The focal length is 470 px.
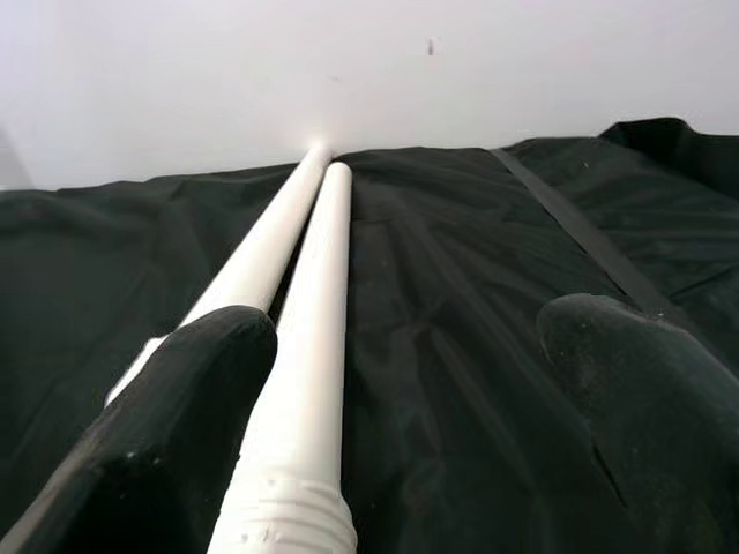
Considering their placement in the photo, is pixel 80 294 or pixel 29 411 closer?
pixel 29 411

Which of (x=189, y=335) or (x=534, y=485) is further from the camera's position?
(x=534, y=485)

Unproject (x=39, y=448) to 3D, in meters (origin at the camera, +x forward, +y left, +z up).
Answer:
(0.209, 0.147, -0.080)

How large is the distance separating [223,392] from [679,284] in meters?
0.30

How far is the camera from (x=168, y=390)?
6.4 centimetres

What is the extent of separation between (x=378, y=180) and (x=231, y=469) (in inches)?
16.11

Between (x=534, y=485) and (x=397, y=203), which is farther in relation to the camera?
(x=397, y=203)

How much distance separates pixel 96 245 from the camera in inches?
15.27

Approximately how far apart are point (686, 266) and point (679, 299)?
43mm

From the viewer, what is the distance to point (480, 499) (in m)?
0.17

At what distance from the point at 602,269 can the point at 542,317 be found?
240 mm

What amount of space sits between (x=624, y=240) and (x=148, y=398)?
1.163ft

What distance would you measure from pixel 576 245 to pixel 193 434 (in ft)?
1.10

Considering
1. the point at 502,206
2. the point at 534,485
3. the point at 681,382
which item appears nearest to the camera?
the point at 681,382

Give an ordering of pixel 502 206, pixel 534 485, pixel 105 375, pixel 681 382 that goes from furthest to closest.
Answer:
1. pixel 502 206
2. pixel 105 375
3. pixel 534 485
4. pixel 681 382

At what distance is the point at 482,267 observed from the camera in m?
0.31

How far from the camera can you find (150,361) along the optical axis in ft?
0.23

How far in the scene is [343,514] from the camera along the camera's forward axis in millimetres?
145

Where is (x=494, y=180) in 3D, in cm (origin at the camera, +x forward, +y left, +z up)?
(43.9, -11.9, 8.4)

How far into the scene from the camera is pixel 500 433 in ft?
0.63

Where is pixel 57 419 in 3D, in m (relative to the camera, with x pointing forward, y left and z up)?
(0.223, 0.148, -0.071)

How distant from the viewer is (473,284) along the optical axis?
0.30 metres

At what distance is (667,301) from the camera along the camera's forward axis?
10.51 inches
